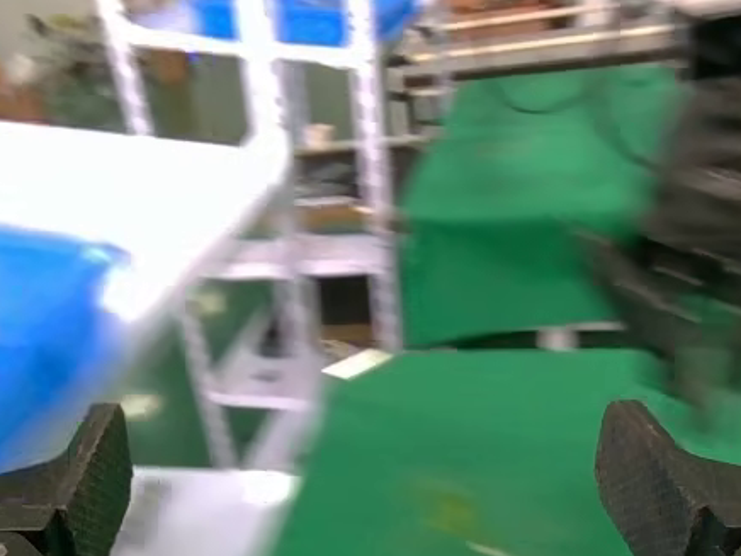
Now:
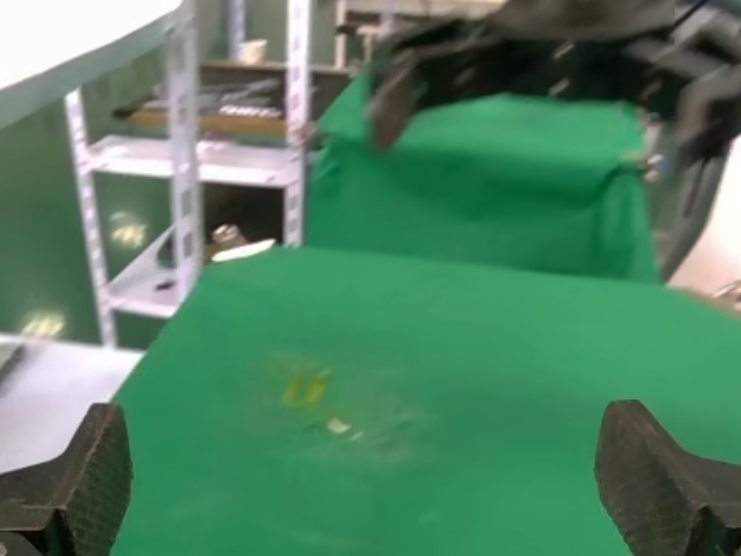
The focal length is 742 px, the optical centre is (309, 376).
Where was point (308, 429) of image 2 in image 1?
[458, 553]
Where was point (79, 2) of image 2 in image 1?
[190, 178]
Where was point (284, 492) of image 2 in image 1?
out of view
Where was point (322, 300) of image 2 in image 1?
[445, 411]
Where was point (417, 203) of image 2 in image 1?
[508, 272]
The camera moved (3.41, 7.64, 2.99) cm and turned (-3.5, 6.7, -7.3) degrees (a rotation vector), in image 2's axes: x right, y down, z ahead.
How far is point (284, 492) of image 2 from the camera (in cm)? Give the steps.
In image 1: out of view, so can't triangulate
Estimated depth ≈ 52.0 cm
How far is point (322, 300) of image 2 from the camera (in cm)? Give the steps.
In image 1: (445, 411)
Lens distortion: small
Corrected for the turn = (445, 411) rotated by (3.5, -6.7, 7.3) degrees = (354, 377)
Disparity in y = 377 − 300 = 77 px
Pixels from centre = 377 − 376 = 1 px
Depth = (focal length × move down − pixels from centre × move ahead) ÷ disparity = (742 × 7.64 − 1 × 2.99) ÷ 77 = (5668.88 − 2.99) ÷ 77 = 5665.89 ÷ 77 = 73.6 cm
